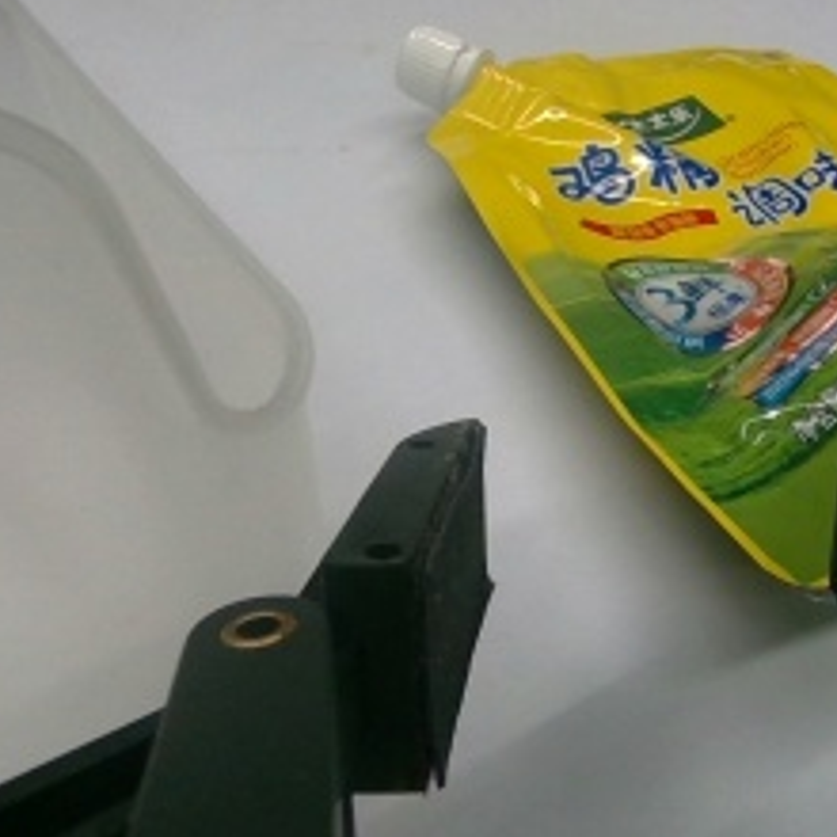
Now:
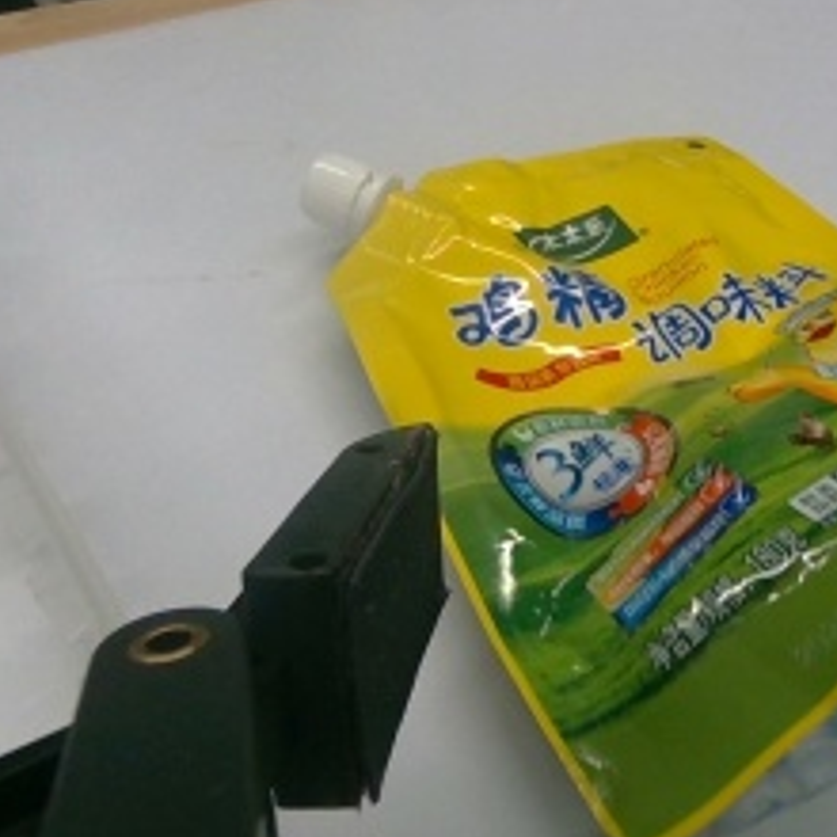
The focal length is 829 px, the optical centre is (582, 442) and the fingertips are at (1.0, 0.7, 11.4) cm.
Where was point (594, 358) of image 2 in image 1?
[691, 219]
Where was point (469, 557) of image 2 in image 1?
[598, 359]
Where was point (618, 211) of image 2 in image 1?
[702, 100]
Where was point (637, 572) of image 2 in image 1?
[771, 366]
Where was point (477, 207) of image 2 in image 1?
[565, 91]
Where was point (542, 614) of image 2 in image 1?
[675, 409]
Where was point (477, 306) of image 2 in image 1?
[575, 168]
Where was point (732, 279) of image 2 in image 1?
[824, 156]
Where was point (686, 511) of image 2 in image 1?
[816, 315]
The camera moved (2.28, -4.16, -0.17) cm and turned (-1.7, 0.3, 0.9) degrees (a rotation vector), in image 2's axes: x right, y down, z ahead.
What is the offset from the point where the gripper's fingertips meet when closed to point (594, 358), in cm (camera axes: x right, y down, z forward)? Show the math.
Same point in image 1: (691, 219)
Lens distortion: small
With the camera's turn undone = (691, 219) rotated by (1.7, -0.3, -0.9) degrees = (684, 191)
Shift in y = 191 - 358 = -167 px
Pixels from centre = 191 - 442 = -251 px
Depth = (focal length * move down - pixels from centre * move ahead) / shift = (829 * (-4.16) - (-251) * (-0.17)) / (-167) = (-3448.64 - 42.67) / (-167) = -3491.31 / (-167) = 20.9 cm
Right of the camera = (x - centre x) * depth / focal length = (594 - 582) * 20.9 / 829 = 0.3 cm
Down from the camera = (y - centre y) * depth / focal length = (358 - 442) * 20.9 / 829 = -2.1 cm
Offset = (right, down, depth) - fingertips = (0.3, -2.1, 20.9) - (1.0, 0.7, 11.4) = (-0.7, -2.8, 9.5) cm
Would closing now pinch that exact spot? no
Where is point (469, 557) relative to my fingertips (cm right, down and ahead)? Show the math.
Same point in image 1: (598, 359)
Lens distortion: small
With the camera's turn undone = (598, 359) rotated by (1.7, -0.3, -0.9) degrees = (592, 334)
Shift in y = 334 - 557 = -223 px
Pixels from centre = 334 - 442 = -108 px
Depth = (focal length * move down - pixels from centre * move ahead) / shift = (829 * (-4.16) - (-108) * (-0.17)) / (-223) = (-3448.64 - 18.36) / (-223) = -3467 / (-223) = 15.5 cm
Right of the camera = (x - centre x) * depth / focal length = (469 - 582) * 15.5 / 829 = -2.1 cm
Down from the camera = (y - centre y) * depth / focal length = (557 - 442) * 15.5 / 829 = 2.2 cm
Offset = (right, down, depth) - fingertips = (-2.1, 2.2, 15.5) - (1.0, 0.7, 11.4) = (-3.1, 1.5, 4.1) cm
Would closing now pinch that exact spot? no
